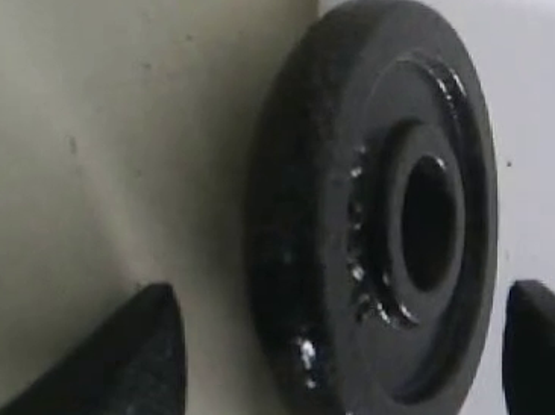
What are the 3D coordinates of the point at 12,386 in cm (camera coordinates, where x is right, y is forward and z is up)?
(-3.7, 11.4, -2.5)

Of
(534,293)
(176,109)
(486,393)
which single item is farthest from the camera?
(486,393)

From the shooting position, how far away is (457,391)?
0.524 ft

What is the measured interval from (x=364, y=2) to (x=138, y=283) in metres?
0.065

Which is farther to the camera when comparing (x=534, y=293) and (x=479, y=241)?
(x=479, y=241)

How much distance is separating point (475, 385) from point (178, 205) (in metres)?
0.115

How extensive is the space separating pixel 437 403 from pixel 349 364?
3.7cm

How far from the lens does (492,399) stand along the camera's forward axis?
0.215m

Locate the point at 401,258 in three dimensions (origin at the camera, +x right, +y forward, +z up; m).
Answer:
(0.023, 0.141, -0.010)

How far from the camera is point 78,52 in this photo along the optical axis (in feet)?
0.390

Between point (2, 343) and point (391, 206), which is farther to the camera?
point (391, 206)

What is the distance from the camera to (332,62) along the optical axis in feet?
0.407

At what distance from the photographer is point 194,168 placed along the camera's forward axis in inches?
5.37

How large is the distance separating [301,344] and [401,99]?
0.055 metres

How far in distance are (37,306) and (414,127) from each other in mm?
76

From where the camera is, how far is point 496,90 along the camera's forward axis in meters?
0.217

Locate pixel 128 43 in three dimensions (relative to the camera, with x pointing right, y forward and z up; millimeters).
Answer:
(-25, 125, 27)

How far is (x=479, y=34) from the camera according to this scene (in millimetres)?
209

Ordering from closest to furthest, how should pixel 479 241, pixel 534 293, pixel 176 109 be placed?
1. pixel 534 293
2. pixel 176 109
3. pixel 479 241

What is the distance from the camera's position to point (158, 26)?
0.130 metres

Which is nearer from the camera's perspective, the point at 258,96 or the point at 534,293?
the point at 534,293

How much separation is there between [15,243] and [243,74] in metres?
0.053

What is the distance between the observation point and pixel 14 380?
11.4 centimetres
